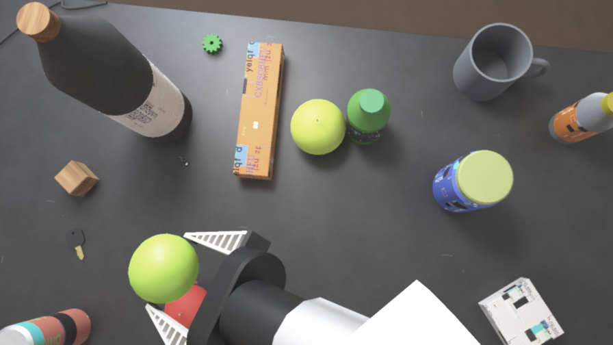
Between the gear at pixel (212, 44) and the bottle at pixel (106, 72), which is nearer the lens? Answer: The bottle.
Is the camera more than 84 centimeters away from the key at pixel (76, 241)? Write 1 for yes and 0 for no. Answer: 0
Need the closer of the spot at (395, 254) and the spot at (265, 287) to the camera. Answer: The spot at (265, 287).
What's the z-distance of the box at pixel (520, 315) from the camera? Answer: 59.7 centimeters.
How far off is the key at pixel (76, 241) from the bottle at pixel (106, 72)? Answer: 33.2 centimeters.
